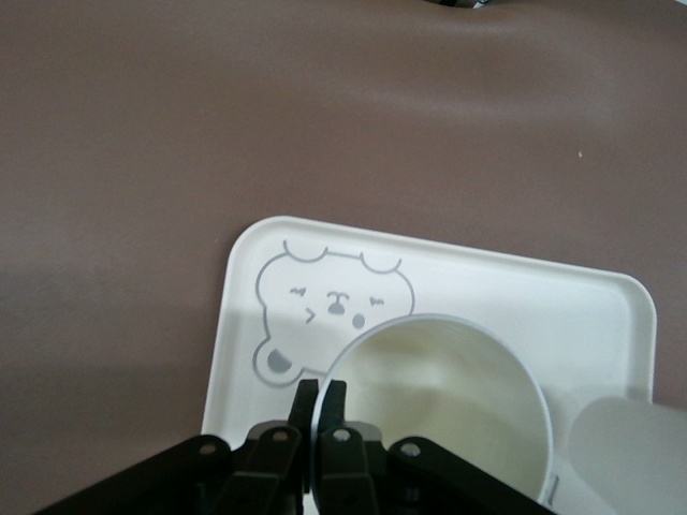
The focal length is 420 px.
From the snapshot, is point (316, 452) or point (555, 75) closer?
point (316, 452)

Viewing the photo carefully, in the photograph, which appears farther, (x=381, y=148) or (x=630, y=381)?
(x=630, y=381)

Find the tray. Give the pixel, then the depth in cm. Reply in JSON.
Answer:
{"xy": [248, 323], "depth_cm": 25.3}

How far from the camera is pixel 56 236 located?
0.779 feet

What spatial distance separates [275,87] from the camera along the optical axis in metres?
0.27

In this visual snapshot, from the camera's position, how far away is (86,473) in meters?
0.23

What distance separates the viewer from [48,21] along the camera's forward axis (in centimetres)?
24.5

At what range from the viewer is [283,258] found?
0.852 ft

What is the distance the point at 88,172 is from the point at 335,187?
0.485 ft

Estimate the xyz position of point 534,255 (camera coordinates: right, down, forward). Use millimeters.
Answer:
(135, -5, 300)

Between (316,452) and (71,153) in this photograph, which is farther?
(71,153)

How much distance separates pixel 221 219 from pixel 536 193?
22.3 centimetres

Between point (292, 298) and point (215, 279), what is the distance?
4.8 cm

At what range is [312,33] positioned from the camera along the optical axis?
0.911ft

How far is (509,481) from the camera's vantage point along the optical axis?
15.1 cm

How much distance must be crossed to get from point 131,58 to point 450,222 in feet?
0.75

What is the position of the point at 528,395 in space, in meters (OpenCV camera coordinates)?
(0.066, 0.048, 0.151)

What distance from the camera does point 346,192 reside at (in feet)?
0.90
